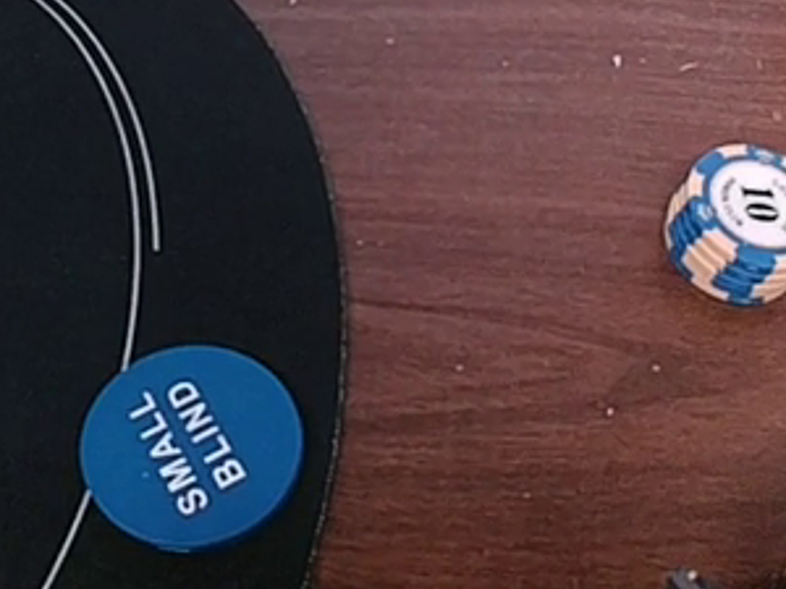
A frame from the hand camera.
Check whether the width of the blue disc at x=189, y=454 is under 0.8 inches.
Answer:
no
I want to know how far the blue disc at x=189, y=454 is from the camera. [inches] Roughly is fine.
Answer:
7 inches
